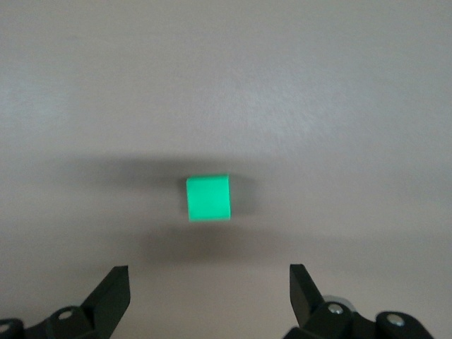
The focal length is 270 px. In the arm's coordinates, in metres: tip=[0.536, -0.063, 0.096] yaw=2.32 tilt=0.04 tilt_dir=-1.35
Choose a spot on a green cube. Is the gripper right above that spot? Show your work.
Green cube: pixel (207, 192)
Where the gripper would land: (219, 224)
Error right in the picture ≈ -0.008 m
Error up in the picture ≈ 0.034 m
Picture right, in the arm's axes = (cos(yaw), sin(yaw)) = (cos(2.32), sin(2.32)) = (-0.681, 0.732)
Picture up, in the arm's axes = (-sin(yaw), cos(yaw)) = (-0.732, -0.681)
Move = error right × picture right + error up × picture up = -0.008 × (-0.681, 0.732) + 0.034 × (-0.732, -0.681) = (-0.019, -0.029) m
New position = tip + move = (0.536, -0.063) + (-0.019, -0.029) = (0.517, -0.092) m
Distance to move = √((-0.019)² + (-0.029)²) = 0.035 m
Lined up (within 0.02 m)? 0.035 ≥ 0.02, so no
